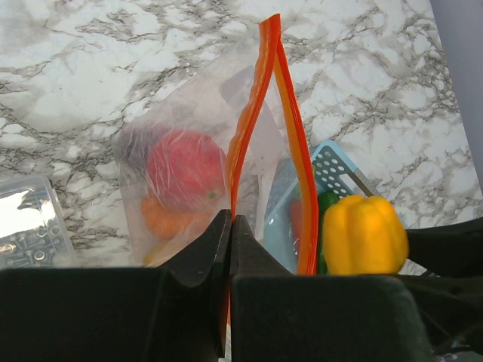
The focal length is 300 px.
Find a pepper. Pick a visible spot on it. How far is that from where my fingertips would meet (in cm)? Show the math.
Where the fingertips would meet: at (230, 221), depth ≈ 14.9 cm
Pepper: at (364, 237), depth ≈ 26.4 cm
Forward = object depth − fingertip depth = 26.4 − 14.9 = 11.5 cm
Right of the fingertips ≈ 11.5 cm
Down from the fingertips ≈ 2.8 cm
Straight-line distance = √(forward² + right² + down²) = √(11.5² + 11.5² + 2.8²) = 16.5 cm
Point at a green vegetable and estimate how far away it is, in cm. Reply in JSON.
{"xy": [327, 199], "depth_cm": 45.3}
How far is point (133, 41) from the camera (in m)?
0.373
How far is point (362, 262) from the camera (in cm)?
26.4
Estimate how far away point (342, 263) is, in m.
0.280
